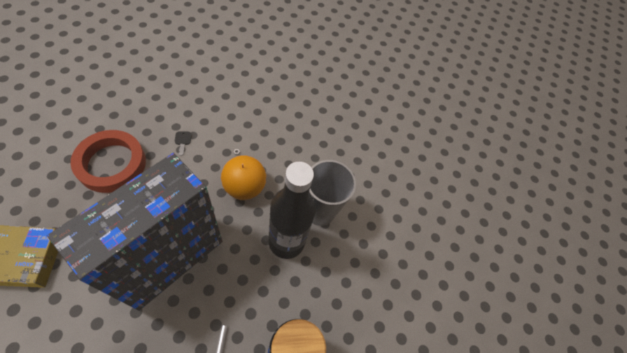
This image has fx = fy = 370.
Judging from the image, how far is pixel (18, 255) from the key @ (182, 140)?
A straight line from pixel (18, 255) to the key @ (182, 140) would be 29.1 cm long.

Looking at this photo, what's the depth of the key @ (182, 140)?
Judging by eye, the key @ (182, 140) is 66.0 cm from the camera.

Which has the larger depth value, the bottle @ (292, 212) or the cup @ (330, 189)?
Of the bottle @ (292, 212) and the cup @ (330, 189), the more remote from the camera is the cup.

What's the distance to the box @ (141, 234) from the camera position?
Relative to the camera, the box @ (141, 234) sits at a depth of 37.9 cm.

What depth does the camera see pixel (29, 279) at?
The depth of pixel (29, 279) is 49.8 cm.

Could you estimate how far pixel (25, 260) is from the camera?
Pixel (25, 260) sits 50.9 cm from the camera.

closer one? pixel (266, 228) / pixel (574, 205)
Of pixel (266, 228) and pixel (574, 205), the lower depth value goes to pixel (266, 228).

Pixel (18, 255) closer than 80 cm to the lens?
Yes.

